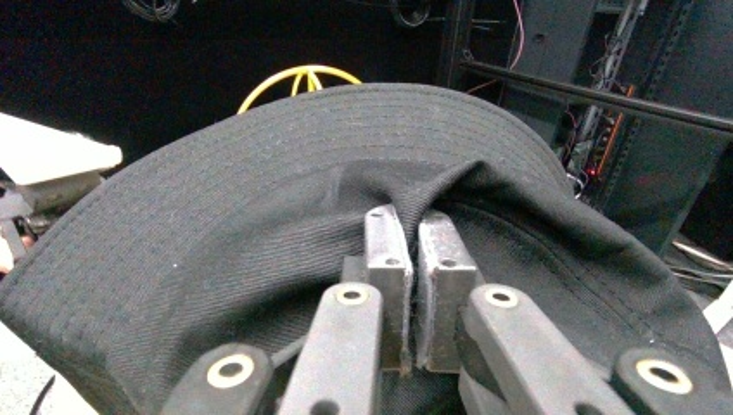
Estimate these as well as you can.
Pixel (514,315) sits 0.07m from the camera.
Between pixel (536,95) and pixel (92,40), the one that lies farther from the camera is pixel (536,95).
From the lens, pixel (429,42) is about 1.49m away.
